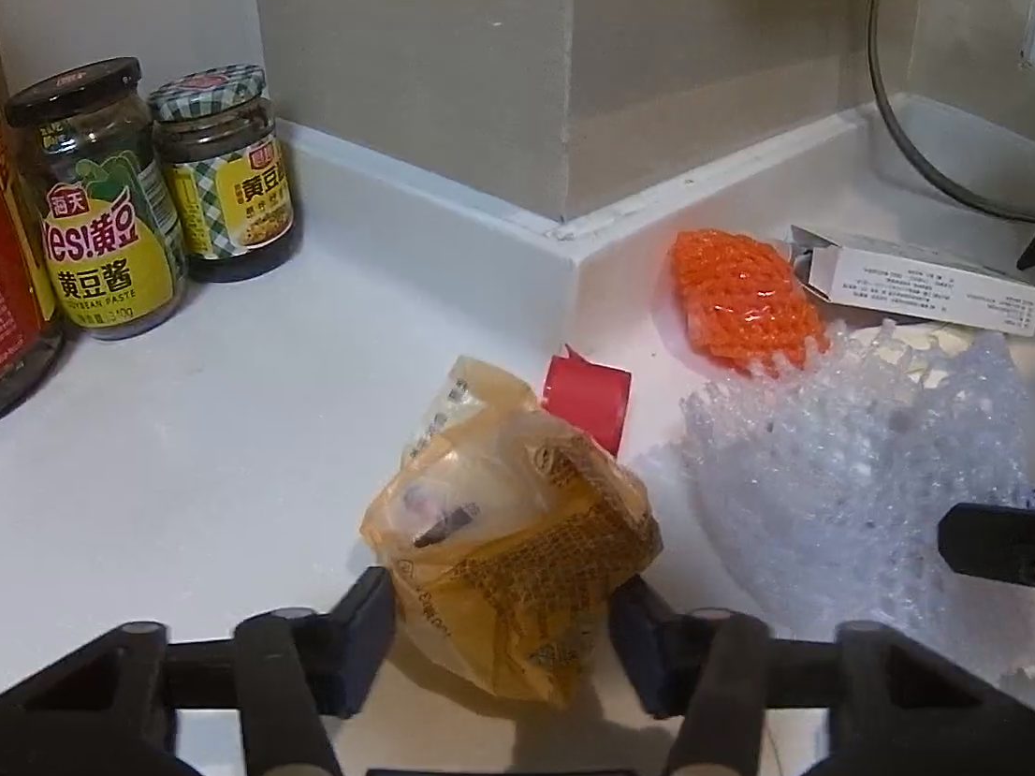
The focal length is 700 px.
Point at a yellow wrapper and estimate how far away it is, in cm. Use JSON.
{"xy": [512, 542], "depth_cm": 14.8}
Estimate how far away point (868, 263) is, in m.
0.263
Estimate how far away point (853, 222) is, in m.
0.391
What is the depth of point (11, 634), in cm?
17.9
